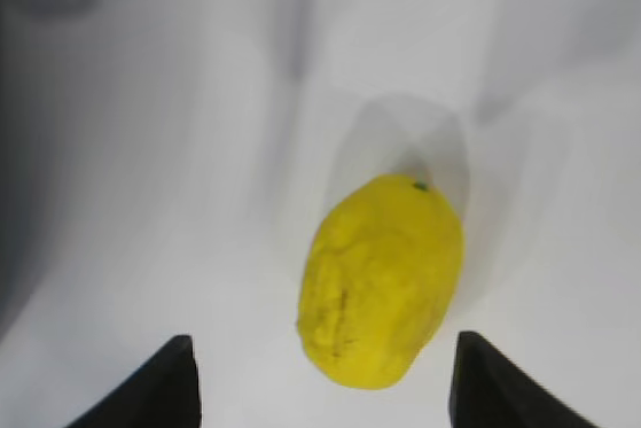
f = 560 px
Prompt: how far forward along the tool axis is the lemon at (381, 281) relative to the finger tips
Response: ~4.5 cm

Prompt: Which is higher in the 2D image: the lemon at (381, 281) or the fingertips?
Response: the lemon at (381, 281)

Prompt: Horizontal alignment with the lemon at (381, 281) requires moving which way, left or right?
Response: right

